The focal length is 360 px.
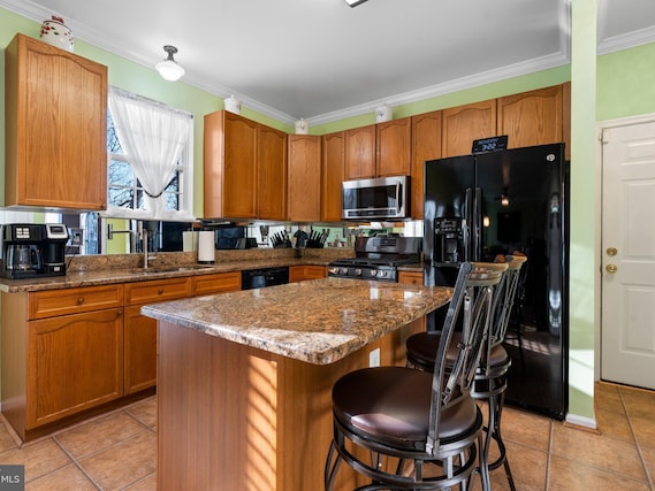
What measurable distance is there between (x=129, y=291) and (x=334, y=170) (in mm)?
2542

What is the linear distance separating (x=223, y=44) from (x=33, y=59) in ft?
4.38

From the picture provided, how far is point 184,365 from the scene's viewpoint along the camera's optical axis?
49.0 inches

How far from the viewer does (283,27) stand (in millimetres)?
2715

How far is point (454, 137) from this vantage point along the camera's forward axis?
3.39 m

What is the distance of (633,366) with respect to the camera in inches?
116

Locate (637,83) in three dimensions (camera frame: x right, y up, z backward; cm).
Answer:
(244, 128, -293)

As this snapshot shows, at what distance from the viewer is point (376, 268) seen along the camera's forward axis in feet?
10.8

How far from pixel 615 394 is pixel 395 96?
3.35 m

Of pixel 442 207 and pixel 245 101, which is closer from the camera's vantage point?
pixel 442 207

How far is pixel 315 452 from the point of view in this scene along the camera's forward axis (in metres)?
1.18

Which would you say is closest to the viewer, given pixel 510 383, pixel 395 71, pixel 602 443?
pixel 602 443

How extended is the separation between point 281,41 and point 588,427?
3.49m

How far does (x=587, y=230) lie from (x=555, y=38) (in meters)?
1.72

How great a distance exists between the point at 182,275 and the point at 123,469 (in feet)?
4.27

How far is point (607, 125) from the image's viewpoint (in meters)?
3.01

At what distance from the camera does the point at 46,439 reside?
2.00m

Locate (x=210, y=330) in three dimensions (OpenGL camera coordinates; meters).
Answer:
(-0.33, -0.24, -1.00)

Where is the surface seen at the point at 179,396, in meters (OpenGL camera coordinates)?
(-0.54, -0.54, -1.26)

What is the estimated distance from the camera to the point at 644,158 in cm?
290

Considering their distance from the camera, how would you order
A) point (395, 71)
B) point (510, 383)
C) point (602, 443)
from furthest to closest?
point (395, 71)
point (510, 383)
point (602, 443)

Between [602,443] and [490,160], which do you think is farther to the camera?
[490,160]
